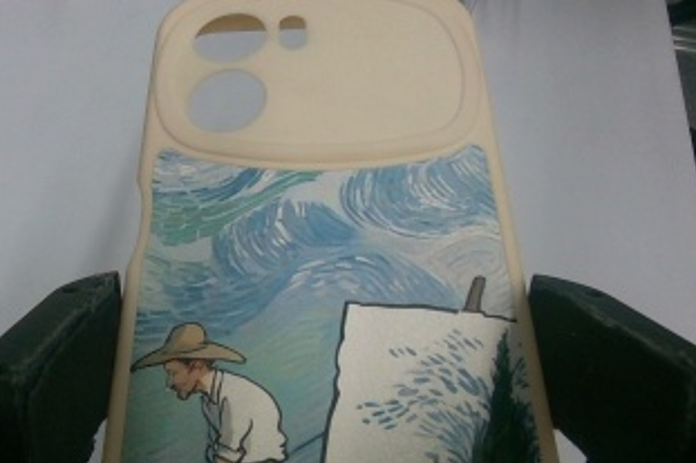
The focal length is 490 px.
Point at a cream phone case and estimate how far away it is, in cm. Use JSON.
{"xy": [327, 410], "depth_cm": 7.7}
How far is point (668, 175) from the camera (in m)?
0.25
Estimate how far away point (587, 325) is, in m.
0.07
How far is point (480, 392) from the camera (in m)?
0.08
